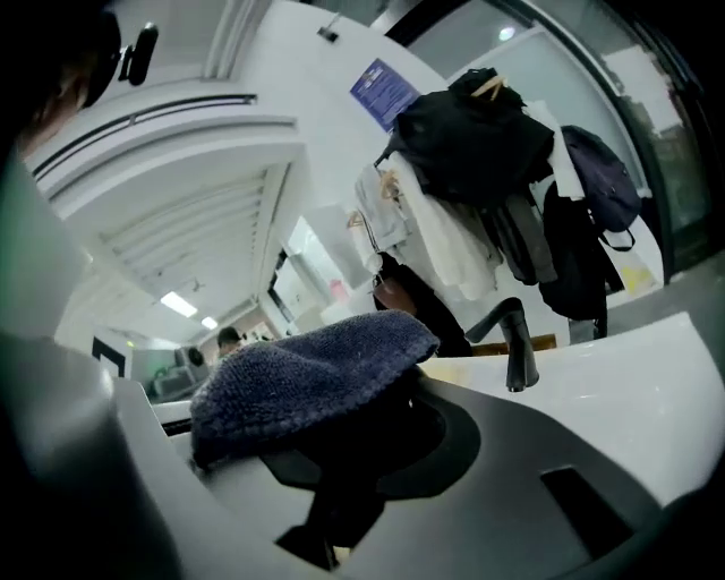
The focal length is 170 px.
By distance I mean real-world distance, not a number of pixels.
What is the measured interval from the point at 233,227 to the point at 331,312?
2064 mm

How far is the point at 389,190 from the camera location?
2.471 ft

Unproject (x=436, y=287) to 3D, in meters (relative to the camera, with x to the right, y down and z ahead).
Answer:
(0.464, -0.007, 1.153)

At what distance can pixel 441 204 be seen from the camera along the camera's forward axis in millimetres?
573

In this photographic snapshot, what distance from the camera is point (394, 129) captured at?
24.34 inches

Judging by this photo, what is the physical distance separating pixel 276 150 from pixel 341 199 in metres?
0.741

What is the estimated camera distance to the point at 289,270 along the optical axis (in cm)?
145.9

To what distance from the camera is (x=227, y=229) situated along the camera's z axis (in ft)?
6.286

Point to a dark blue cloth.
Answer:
(304,382)

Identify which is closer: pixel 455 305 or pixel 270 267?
pixel 455 305

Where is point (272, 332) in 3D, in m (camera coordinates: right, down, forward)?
(-2.989, 1.357, 4.727)

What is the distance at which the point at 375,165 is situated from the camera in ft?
2.552

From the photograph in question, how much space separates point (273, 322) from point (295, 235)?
4.352m

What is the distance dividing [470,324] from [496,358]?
36.23 inches

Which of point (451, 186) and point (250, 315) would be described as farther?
point (250, 315)

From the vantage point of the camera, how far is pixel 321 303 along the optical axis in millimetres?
1476

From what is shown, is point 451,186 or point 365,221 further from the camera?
point 365,221

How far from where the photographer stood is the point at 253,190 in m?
1.681
